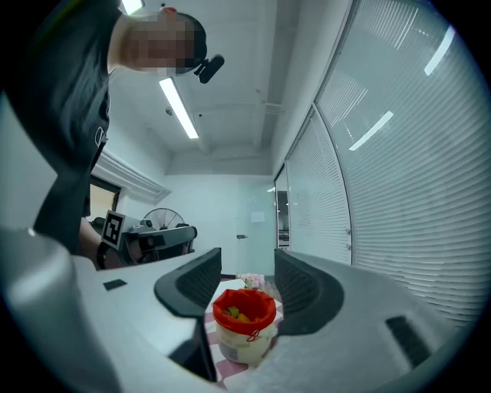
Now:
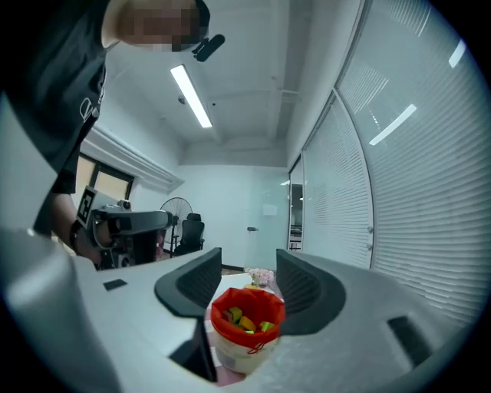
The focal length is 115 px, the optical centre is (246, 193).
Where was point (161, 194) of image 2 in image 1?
[148, 205]
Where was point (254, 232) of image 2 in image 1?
[243, 240]
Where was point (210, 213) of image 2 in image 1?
[199, 223]
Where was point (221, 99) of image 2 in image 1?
[207, 110]
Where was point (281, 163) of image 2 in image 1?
[267, 171]
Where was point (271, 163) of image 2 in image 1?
[257, 171]
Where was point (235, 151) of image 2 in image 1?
[222, 161]
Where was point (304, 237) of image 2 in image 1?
[292, 241]
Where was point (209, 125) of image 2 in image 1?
[196, 136]
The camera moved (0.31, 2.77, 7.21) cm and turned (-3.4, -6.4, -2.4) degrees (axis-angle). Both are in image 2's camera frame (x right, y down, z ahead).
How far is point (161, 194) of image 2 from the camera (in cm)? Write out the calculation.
Match in image 1: (148, 205)
Lens distortion: too large to triangulate
Depth ≈ 272.2 cm
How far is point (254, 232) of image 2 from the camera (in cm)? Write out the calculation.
Match in image 1: (243, 240)
Lens distortion: small
With the camera's turn undone = (243, 240) rotated by (3.4, 6.4, 2.4) degrees = (254, 232)
Disparity in x = 254 − 254 = 0 px, too small to triangulate
Depth ≈ 237.2 cm
